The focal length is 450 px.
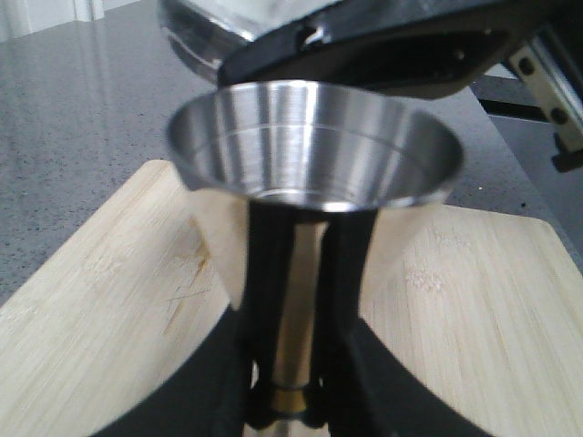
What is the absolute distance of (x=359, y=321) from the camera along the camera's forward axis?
9.8 cm

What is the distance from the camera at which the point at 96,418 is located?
0.156m

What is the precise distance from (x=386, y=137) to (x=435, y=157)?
0.011 m

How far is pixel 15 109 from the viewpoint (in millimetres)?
416

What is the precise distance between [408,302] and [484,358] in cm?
4.0

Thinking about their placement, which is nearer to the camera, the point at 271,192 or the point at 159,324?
the point at 271,192

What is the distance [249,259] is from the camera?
0.064 metres

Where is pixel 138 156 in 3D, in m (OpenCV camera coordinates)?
(-0.123, -0.036, 0.363)

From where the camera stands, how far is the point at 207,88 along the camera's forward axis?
1.714 feet

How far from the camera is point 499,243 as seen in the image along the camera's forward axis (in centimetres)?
27.3

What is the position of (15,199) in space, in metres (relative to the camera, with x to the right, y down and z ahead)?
(-0.179, 0.000, 0.295)

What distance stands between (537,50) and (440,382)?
0.132 meters

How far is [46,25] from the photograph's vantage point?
680mm

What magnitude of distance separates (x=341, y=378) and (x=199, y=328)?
4.68 inches

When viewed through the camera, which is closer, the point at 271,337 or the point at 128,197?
the point at 271,337

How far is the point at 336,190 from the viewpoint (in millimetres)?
94

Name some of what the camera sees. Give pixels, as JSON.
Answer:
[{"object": "gold band", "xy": [290, 397]}]
